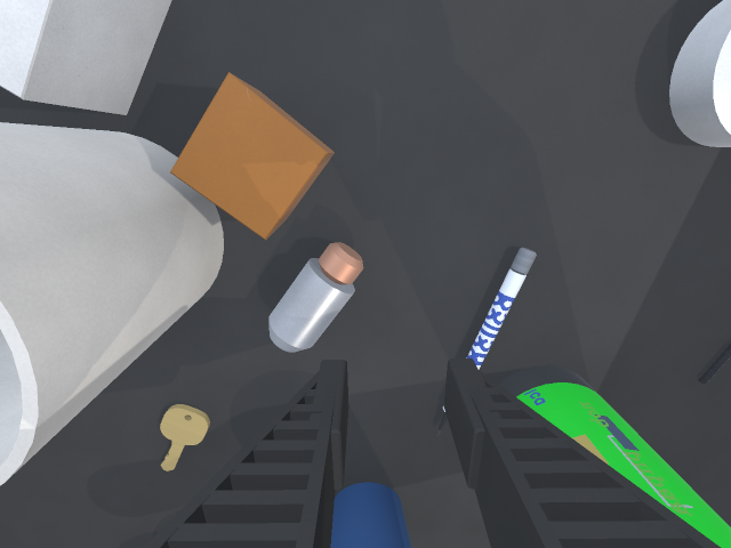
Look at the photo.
**Question:** what depth is the plug at 314,298 at
**Answer:** 0.147 metres

**Question:** What's the camera depth reading for the cube at 250,158?
**Answer:** 0.115 metres

**Question:** closest to cam between the pen at 498,312 and the key at 182,430?
**Answer:** the pen

**Question:** Out of point 210,372 and point 569,152, which is closer in?
**Answer:** point 569,152

**Question:** From the camera's point of view, is point 415,341 more than 0.082 metres away? Yes or no?
**Answer:** yes

